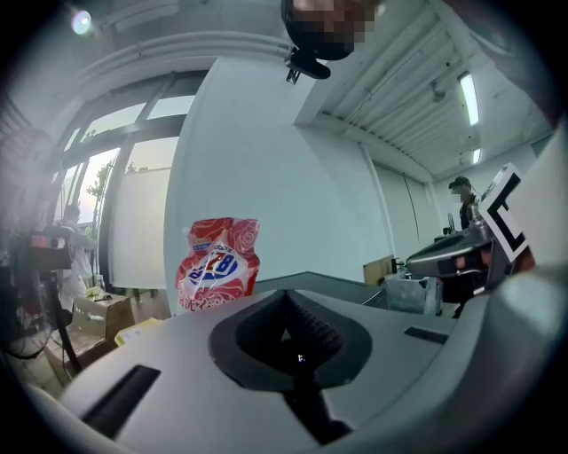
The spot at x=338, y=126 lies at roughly 5.3 ft from the camera.
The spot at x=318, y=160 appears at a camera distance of 4.8 ft.
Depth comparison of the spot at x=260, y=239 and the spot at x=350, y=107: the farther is the spot at x=350, y=107.
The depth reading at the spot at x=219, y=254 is 1.1 ft.
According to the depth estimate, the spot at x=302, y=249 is 3.9 ft from the camera.
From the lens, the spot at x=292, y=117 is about 4.9 ft away.
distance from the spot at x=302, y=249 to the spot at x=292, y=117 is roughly 5.5 ft
